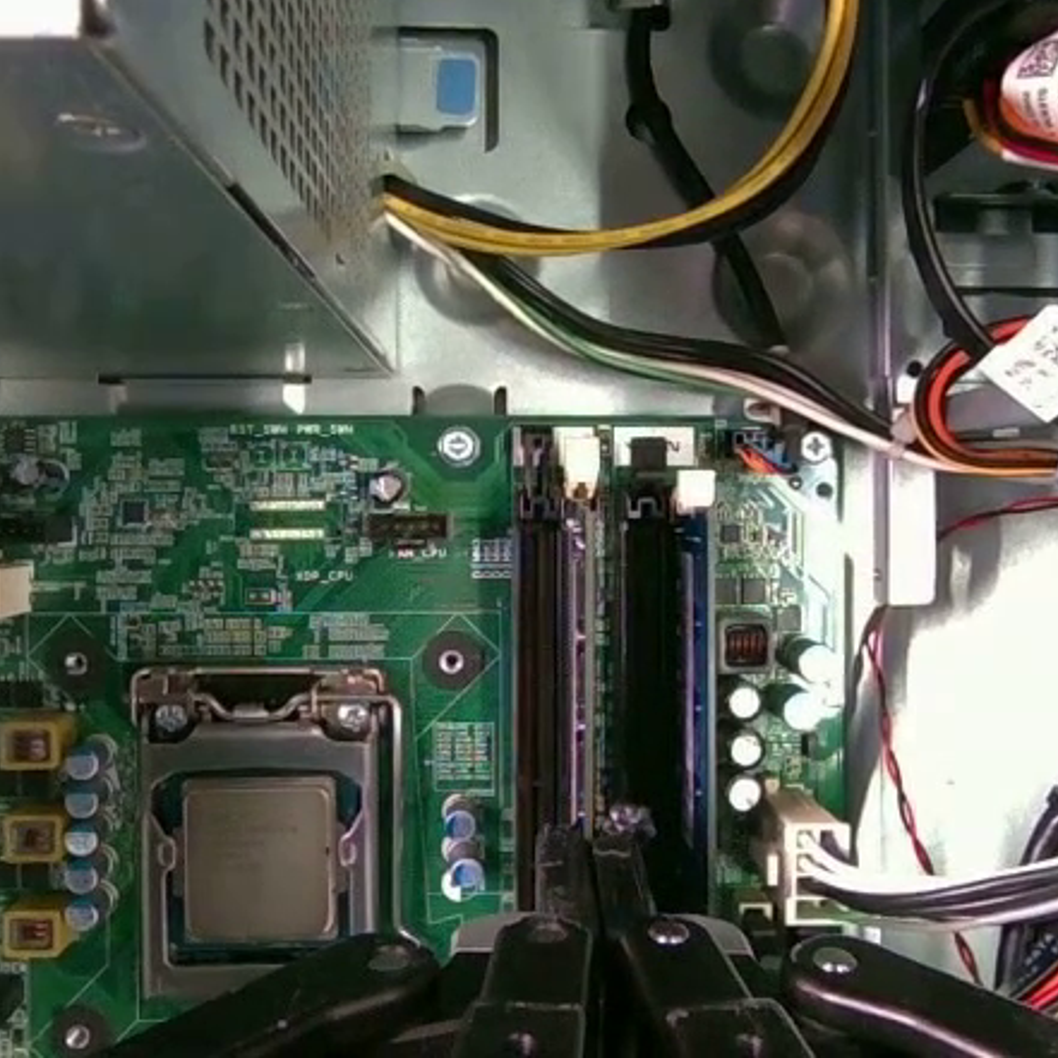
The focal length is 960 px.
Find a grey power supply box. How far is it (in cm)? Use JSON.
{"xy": [5, 197], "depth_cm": 7.9}
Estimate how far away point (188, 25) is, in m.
0.07
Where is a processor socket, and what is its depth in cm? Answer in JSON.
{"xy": [257, 852], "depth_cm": 18.6}
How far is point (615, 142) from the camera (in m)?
0.20
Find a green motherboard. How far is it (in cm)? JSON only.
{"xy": [317, 536], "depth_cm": 19.2}
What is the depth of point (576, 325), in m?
0.19
